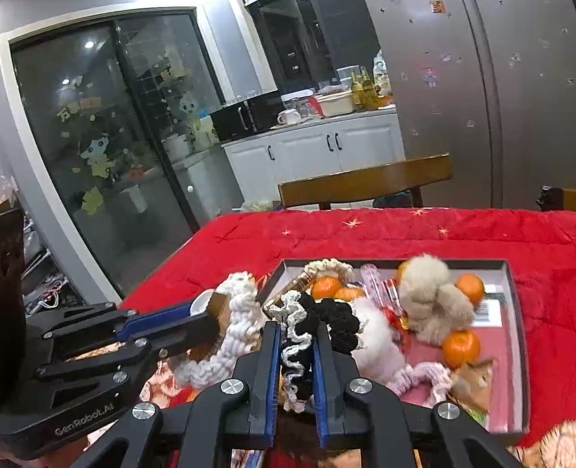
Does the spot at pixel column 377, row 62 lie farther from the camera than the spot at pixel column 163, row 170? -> no
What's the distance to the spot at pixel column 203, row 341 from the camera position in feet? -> It's 0.5 feet away.
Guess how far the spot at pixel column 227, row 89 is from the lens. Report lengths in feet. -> Looks like 7.2 feet.
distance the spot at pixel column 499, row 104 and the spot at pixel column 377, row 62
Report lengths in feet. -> Just about 2.8 feet.
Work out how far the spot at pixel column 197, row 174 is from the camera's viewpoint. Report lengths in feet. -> It's 6.9 feet away.
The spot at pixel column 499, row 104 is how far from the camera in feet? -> Close to 2.7 feet.
